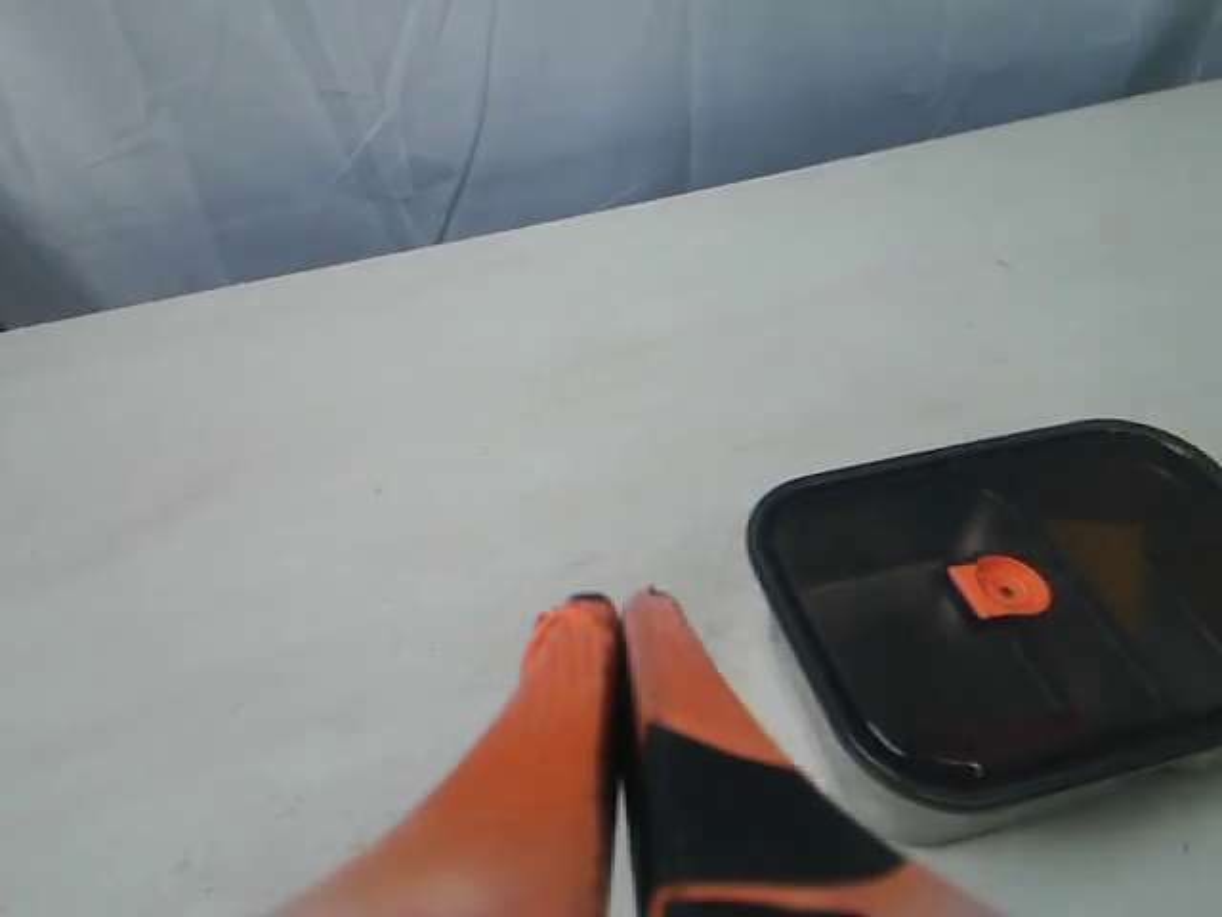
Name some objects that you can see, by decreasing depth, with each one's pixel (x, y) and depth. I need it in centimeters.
grey fabric curtain: [149, 149], 66.8 cm
black rectangular container: [984, 635], 41.6 cm
orange plastic part: [995, 585], 37.4 cm

